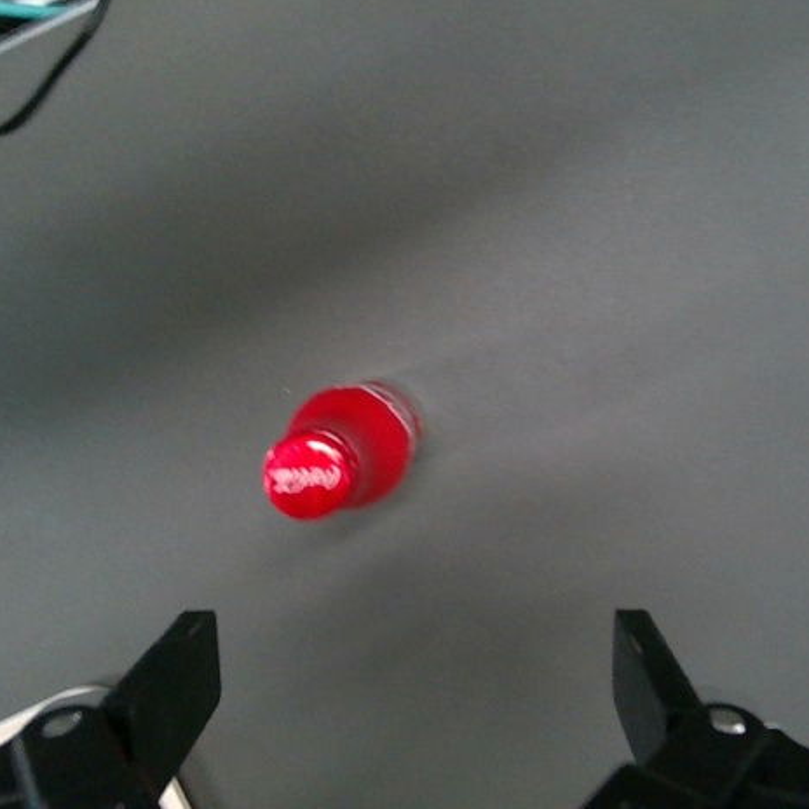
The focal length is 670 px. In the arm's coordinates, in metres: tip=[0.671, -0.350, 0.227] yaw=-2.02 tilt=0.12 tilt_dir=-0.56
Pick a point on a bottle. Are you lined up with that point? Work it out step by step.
Bottle: pixel (332, 457)
Where the gripper would land: (432, 479)
Error right in the image ≈ -0.026 m
Error up in the image ≈ 0.033 m
Image right, in the arm's axes = (cos(yaw), sin(yaw)) = (cos(-2.02), sin(-2.02)) = (-0.434, -0.901)
Image up, in the arm's axes = (-sin(yaw), cos(yaw)) = (0.901, -0.434)
Move = error right × image right + error up × image up = -0.026 × (-0.434, -0.901) + 0.033 × (0.901, -0.434) = (0.041, 0.009) m
Goal = tip + move = (0.671, -0.350) + (0.041, 0.009) = (0.712, -0.341) m
Distance to move = √(0.041² + 0.009²) = 0.042 m
Lined up (within 0.02 m)? 0.042 ≥ 0.02, so no
